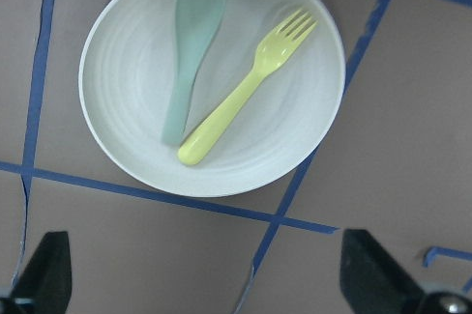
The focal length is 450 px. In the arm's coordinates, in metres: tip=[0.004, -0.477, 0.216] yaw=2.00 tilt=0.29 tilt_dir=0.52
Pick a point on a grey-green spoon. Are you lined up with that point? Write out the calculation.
Grey-green spoon: at (188, 46)
Spot straight below the gripper: (184, 49)
Offset right in the picture ≈ 0.002 m
Offset up in the picture ≈ 0.002 m
Picture right, in the arm's axes = (cos(yaw), sin(yaw)) = (cos(2.00), sin(2.00)) = (-0.416, 0.909)
Picture up, in the arm's axes = (-sin(yaw), cos(yaw)) = (-0.909, -0.416)
Move = offset right × picture right + offset up × picture up = 0.002 × (-0.416, 0.909) + 0.002 × (-0.909, -0.416) = (-0.003, 0.001) m
Target = tip + move = (0.004, -0.477) + (-0.003, 0.001) = (0.001, -0.476) m
Length of the move = √((-0.003)² + 0.001²) = 0.003 m
Lined up (within 0.02 m)? 0.003 < 0.02, so yes
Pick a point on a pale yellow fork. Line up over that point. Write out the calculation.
Pale yellow fork: at (247, 85)
Spot straight below the gripper: (184, 49)
Offset right in the picture ≈ 0.049 m
Offset up in the picture ≈ -0.028 m
Picture right, in the arm's axes = (cos(yaw), sin(yaw)) = (cos(2.00), sin(2.00)) = (-0.416, 0.909)
Picture up, in the arm's axes = (-sin(yaw), cos(yaw)) = (-0.909, -0.416)
Move = offset right × picture right + offset up × picture up = 0.049 × (-0.416, 0.909) + (-0.028) × (-0.909, -0.416) = (0.005, 0.056) m
Target = tip + move = (0.004, -0.477) + (0.005, 0.056) = (0.009, -0.421) m
Length of the move = √(0.005² + 0.056²) = 0.056 m
Lined up to begin with (within 0.02 m)? 0.056 ≥ 0.02, so no
